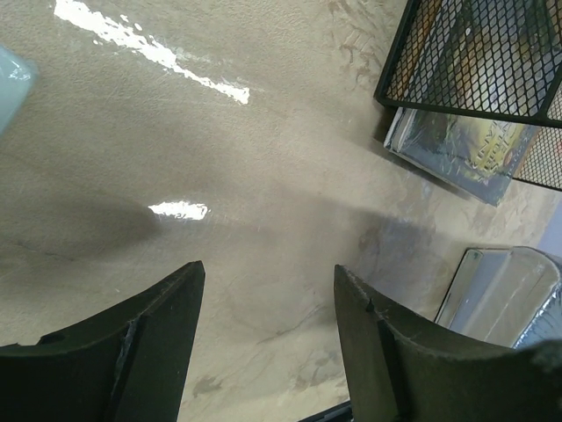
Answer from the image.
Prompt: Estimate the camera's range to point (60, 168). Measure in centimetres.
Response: I'd estimate 12.7 centimetres.

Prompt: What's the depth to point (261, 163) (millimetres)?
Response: It's roughly 184 millimetres from the lens.

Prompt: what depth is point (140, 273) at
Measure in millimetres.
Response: Somewhere near 163 millimetres.

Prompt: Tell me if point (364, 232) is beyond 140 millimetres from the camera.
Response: Yes.

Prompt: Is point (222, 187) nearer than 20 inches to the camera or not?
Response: Yes.

